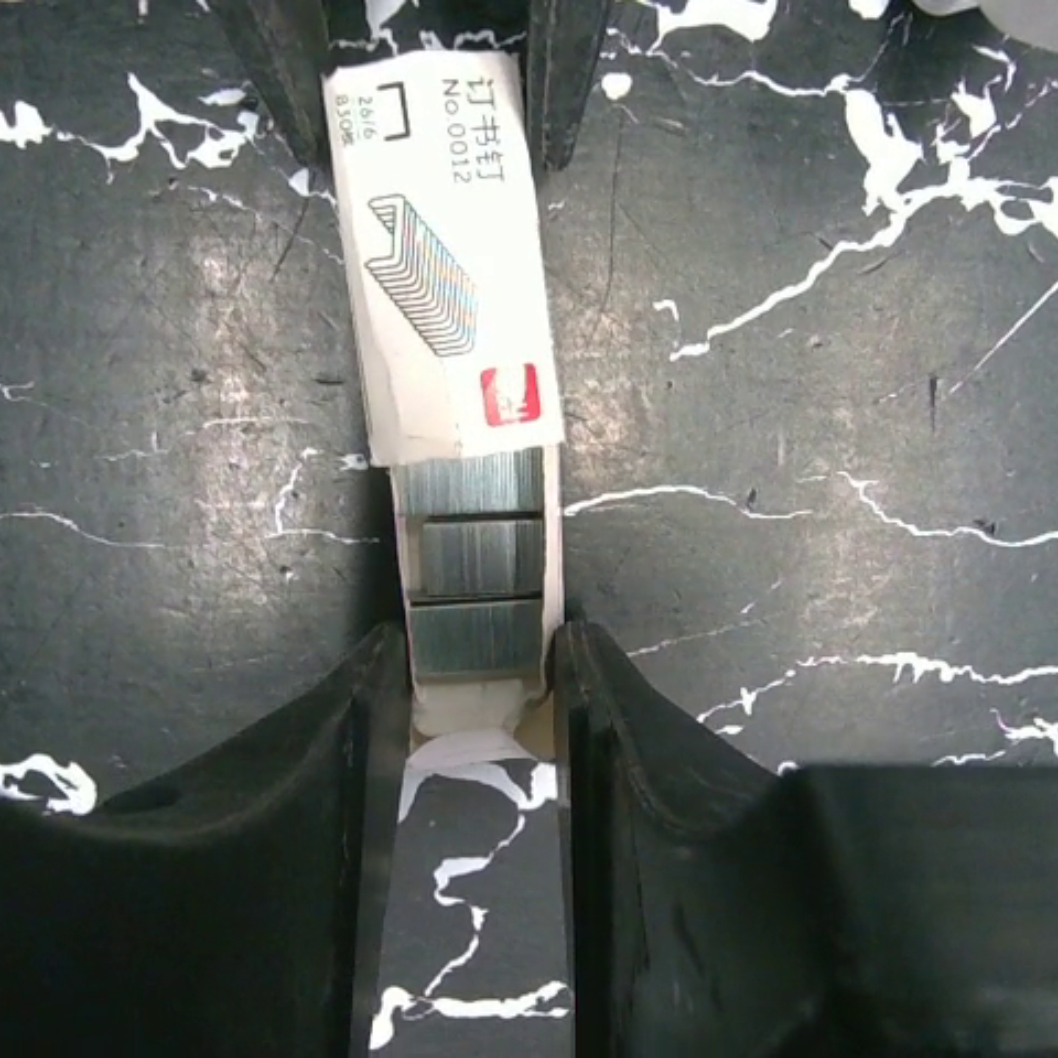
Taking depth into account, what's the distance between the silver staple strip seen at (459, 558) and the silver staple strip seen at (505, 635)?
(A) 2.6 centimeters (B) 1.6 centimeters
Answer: (B) 1.6 centimeters
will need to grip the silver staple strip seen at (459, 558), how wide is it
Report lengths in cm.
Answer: 1.3 centimeters
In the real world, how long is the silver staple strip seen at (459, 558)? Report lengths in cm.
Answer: 2.0 centimeters
